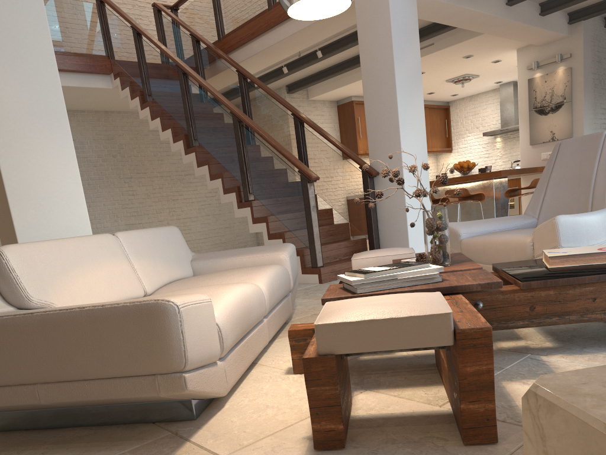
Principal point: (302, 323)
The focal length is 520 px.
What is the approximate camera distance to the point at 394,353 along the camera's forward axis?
8.32ft

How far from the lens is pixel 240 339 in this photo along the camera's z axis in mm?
2363

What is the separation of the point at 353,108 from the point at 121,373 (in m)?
9.65

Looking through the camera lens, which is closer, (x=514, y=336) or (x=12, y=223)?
(x=514, y=336)

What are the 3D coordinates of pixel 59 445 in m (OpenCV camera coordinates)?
(-0.91, 0.46, 1.94)

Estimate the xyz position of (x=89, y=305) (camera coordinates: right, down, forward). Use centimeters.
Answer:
(-71, -6, 171)

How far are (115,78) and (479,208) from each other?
5.56 meters

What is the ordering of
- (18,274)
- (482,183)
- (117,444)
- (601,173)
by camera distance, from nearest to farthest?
(117,444) → (18,274) → (601,173) → (482,183)

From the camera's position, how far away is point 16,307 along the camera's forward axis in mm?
2029

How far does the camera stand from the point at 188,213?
33.5 feet

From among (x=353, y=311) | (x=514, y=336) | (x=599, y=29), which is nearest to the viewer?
(x=353, y=311)

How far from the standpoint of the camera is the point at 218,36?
745 cm

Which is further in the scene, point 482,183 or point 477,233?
point 482,183

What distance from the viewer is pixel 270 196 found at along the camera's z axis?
559cm

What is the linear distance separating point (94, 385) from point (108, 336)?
19cm

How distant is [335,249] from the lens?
5645 millimetres

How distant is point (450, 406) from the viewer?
1.83 meters

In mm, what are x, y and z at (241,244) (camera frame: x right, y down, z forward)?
(-1316, -1691, 11084)

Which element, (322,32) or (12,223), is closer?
(12,223)

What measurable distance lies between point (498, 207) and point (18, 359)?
6.56m

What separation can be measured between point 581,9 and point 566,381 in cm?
895

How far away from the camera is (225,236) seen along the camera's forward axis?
10797mm

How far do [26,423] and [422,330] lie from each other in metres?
1.66
